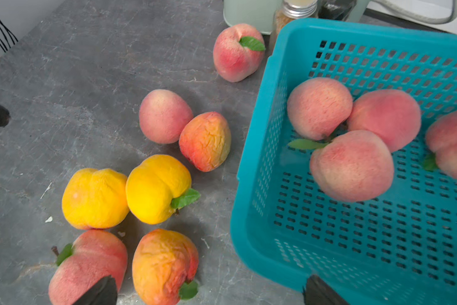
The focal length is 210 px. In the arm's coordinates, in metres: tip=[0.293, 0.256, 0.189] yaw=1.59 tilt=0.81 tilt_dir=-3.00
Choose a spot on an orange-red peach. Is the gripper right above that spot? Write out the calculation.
Orange-red peach: pixel (164, 268)
Spot straight below the gripper: (229, 238)
Offset right in the image ≈ -0.060 m
Offset up in the image ≈ -0.023 m
Image right, in the arm's axes = (cos(yaw), sin(yaw)) = (cos(1.59), sin(1.59)) = (-0.019, 1.000)
Image up, in the arm's axes = (-sin(yaw), cos(yaw)) = (-1.000, -0.019)
Move = offset right × image right + offset up × image up = -0.060 × (-0.019, 1.000) + (-0.023) × (-1.000, -0.019) = (0.024, -0.060) m
Target = tip + move = (0.293, 0.256) + (0.024, -0.060) = (0.317, 0.196) m
Distance to move = √(0.024² + (-0.060)²) = 0.065 m
Lined up (within 0.02 m)? 0.065 ≥ 0.02, so no
